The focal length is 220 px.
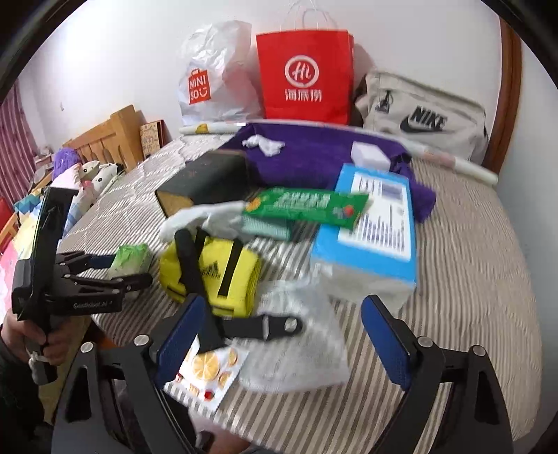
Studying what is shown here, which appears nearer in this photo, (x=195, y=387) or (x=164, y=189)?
(x=195, y=387)

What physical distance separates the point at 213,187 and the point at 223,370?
0.199 m

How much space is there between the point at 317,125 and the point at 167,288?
426 millimetres

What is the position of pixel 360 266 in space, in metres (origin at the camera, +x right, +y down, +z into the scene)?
(0.058, 0.021, 0.152)

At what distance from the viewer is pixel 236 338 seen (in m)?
0.175

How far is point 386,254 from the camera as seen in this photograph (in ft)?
0.510

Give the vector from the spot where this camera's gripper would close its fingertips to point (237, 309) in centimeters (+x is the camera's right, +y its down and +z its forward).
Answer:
(-4.2, 2.8, 5.4)

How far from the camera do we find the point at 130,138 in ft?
2.464

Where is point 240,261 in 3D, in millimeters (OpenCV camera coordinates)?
(-41, 23, 205)

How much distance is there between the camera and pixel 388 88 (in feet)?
1.213

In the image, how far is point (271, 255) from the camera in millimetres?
238

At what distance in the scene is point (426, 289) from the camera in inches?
7.57

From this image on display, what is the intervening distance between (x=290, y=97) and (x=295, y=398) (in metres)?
0.591

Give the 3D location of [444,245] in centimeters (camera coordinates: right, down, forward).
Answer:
(21.7, 1.1, 23.1)

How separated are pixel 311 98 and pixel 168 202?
42.4 centimetres

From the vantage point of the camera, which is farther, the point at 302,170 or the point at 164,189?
the point at 302,170

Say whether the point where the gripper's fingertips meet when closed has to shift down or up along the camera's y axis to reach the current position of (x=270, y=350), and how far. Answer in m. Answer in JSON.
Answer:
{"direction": "down", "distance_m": 0.061}

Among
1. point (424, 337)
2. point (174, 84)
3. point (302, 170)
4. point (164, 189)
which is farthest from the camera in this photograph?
point (174, 84)

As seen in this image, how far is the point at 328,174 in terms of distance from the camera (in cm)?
27.9

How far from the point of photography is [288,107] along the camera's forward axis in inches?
19.36

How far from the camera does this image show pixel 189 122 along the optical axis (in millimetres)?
547

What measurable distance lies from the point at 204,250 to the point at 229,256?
3.3cm

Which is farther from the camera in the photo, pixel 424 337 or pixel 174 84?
pixel 174 84

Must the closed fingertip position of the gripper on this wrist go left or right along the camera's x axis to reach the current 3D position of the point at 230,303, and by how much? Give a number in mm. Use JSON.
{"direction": "left", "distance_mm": 49}

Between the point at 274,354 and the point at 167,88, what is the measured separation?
3.180 feet

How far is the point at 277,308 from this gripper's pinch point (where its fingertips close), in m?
0.072

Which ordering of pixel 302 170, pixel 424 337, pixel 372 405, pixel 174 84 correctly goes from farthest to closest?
pixel 174 84 > pixel 302 170 > pixel 372 405 > pixel 424 337
